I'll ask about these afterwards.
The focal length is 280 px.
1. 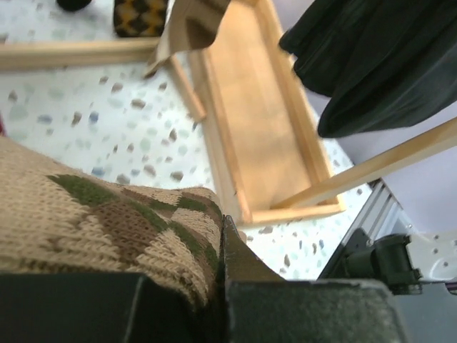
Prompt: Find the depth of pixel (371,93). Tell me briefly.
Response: Close to 289 millimetres.

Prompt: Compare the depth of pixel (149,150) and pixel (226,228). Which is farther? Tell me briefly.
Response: Pixel (149,150), I'd say.

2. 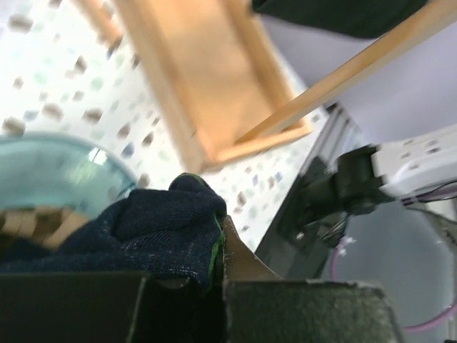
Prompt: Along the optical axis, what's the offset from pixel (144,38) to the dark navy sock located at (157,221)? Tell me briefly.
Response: That's about -268 millimetres.

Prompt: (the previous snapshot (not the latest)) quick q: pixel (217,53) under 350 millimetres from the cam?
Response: No

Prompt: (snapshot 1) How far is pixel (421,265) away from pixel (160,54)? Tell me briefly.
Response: I'd say 475 millimetres.

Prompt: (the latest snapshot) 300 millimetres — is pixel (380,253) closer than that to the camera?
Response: No

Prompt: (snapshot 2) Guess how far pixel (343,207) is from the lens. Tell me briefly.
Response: I'd say 426 millimetres.

